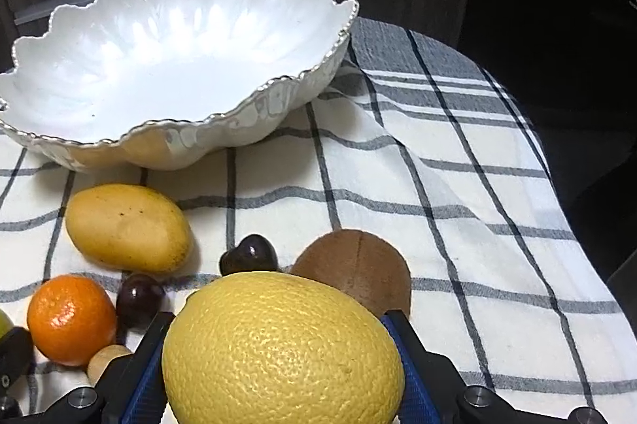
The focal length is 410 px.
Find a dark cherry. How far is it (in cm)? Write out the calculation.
Position in the image: (252, 256)
Endpoints: (221, 256), (275, 251)
Size in the image = √((275 - 221)² + (256 - 251)²) = 54 px
Real size ≈ 2.6 cm
Distance = focal length · real size / size in the image = 410 · 2.6 / 54 = 19.7 cm
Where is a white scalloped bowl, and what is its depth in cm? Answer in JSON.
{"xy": [176, 67], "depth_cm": 33.7}
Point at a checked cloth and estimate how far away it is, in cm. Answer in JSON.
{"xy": [412, 149], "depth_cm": 26.4}
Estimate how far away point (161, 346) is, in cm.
9.7
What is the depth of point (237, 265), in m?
0.193
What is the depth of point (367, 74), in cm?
32.5
